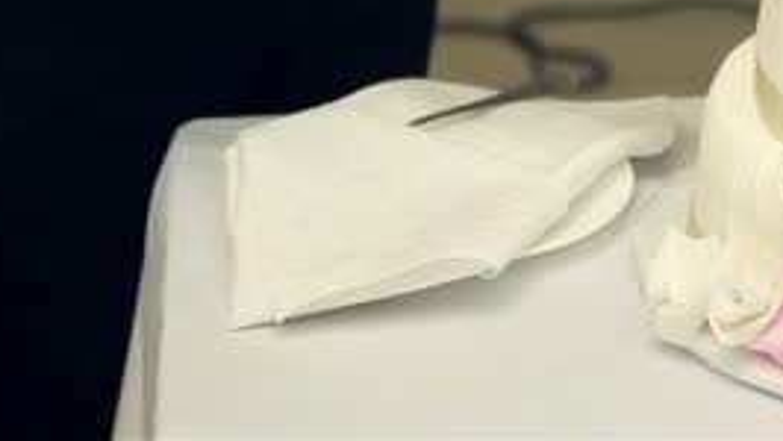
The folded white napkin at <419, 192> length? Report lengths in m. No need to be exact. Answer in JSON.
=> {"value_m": 0.2}
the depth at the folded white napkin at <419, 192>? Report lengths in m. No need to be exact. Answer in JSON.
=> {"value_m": 1.9}
